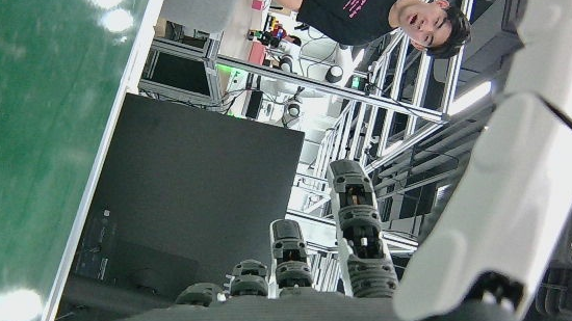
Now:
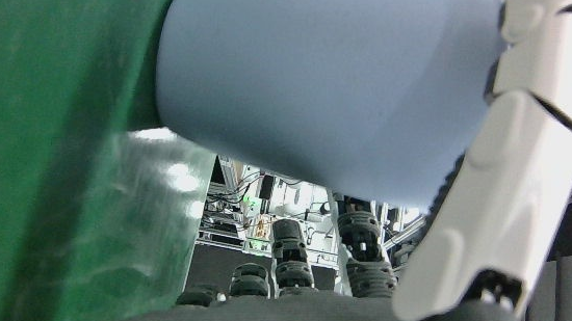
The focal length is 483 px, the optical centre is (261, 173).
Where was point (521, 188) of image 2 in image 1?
moved
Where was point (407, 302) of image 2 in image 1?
on the gripper
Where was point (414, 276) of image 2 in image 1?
on the gripper
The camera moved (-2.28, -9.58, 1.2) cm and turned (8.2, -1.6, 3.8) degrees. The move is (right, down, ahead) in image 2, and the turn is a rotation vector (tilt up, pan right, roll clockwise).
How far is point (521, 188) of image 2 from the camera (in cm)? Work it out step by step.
Same point in image 1: it moved, so can't triangulate
Estimated depth: about 6.8 cm
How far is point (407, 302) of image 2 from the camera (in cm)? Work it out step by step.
Same point in image 1: it moves with the camera, so can't triangulate
Estimated depth: about 7.5 cm
